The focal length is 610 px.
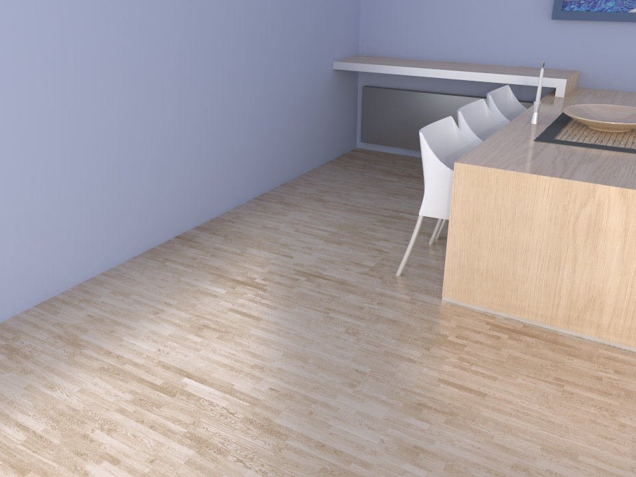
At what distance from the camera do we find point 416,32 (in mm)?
5039

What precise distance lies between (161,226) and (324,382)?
1.69m

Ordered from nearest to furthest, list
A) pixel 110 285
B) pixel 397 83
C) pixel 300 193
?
pixel 110 285 → pixel 300 193 → pixel 397 83

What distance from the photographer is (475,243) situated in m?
2.87

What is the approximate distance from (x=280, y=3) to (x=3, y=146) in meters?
2.27

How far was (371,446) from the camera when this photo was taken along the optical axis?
2124 millimetres

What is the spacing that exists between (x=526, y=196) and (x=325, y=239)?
1.40m

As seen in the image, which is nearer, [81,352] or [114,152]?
[81,352]

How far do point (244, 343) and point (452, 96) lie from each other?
3.15 m

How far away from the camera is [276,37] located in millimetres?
4261

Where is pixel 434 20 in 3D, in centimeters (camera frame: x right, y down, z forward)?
(94, -177, 493)

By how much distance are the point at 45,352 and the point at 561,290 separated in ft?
7.53

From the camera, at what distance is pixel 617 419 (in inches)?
89.1

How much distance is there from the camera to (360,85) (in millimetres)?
5467

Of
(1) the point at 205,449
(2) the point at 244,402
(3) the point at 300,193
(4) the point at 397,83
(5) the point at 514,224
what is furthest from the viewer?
(4) the point at 397,83

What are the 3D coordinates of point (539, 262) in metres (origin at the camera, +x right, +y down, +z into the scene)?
(0.99, 0.11, 2.74)

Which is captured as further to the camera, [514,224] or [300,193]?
[300,193]

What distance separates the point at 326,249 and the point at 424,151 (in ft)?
3.00

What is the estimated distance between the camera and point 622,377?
98.2 inches

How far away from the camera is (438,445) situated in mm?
2131

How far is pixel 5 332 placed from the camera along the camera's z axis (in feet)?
9.12

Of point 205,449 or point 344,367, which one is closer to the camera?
point 205,449

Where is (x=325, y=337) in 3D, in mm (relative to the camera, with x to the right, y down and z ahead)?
(34, 447, 2757)
